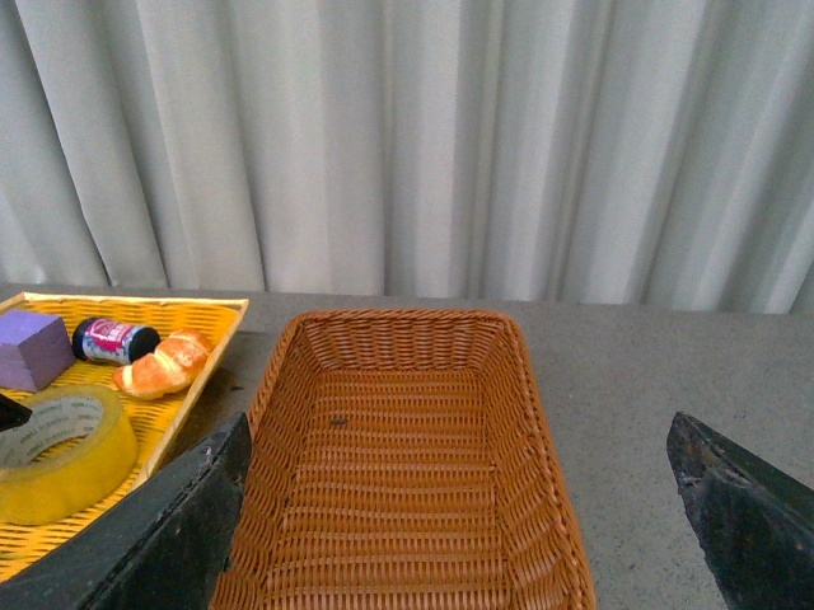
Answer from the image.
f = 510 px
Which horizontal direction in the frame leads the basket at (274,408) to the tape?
left
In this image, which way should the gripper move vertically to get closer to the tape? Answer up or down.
down
